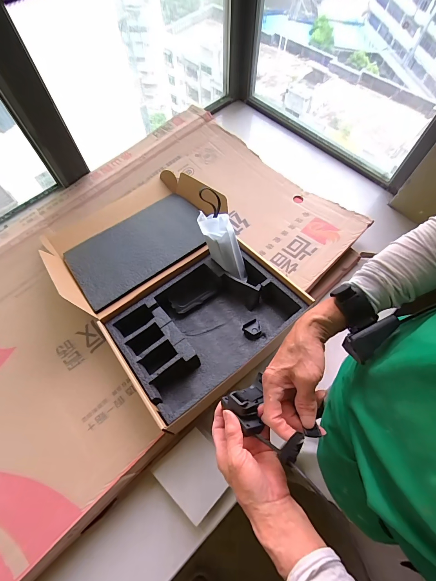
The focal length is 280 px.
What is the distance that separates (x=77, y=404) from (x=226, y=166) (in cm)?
78.5

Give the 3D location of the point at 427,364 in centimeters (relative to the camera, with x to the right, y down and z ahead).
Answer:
(20.6, 7.3, 28.0)

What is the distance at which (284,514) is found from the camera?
344mm

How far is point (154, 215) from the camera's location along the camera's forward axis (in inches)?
30.53

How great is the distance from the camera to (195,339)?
637 mm

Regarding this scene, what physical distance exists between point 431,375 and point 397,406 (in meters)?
0.067

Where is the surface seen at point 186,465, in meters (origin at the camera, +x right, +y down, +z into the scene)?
(-0.064, 0.355, 0.574)

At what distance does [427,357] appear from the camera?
28.3 centimetres

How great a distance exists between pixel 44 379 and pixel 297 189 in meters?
0.837

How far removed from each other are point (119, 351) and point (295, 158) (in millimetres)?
780

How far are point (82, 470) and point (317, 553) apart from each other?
16.95 inches

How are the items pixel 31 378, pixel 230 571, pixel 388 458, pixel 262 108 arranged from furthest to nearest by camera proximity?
pixel 230 571 → pixel 262 108 → pixel 31 378 → pixel 388 458

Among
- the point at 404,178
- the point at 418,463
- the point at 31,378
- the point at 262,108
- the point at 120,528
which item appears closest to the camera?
the point at 418,463

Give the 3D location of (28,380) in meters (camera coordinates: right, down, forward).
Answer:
(-0.424, 0.202, 0.637)

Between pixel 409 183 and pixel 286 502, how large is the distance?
2.707 feet

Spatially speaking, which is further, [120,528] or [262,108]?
[262,108]

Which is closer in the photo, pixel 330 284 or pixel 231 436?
pixel 231 436

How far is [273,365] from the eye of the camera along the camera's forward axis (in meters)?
0.385

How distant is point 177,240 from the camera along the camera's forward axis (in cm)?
69.4

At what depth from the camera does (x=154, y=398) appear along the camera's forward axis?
1.706 feet

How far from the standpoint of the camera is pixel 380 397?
0.348m

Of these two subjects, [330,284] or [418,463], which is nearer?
[418,463]

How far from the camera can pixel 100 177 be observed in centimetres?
87.2
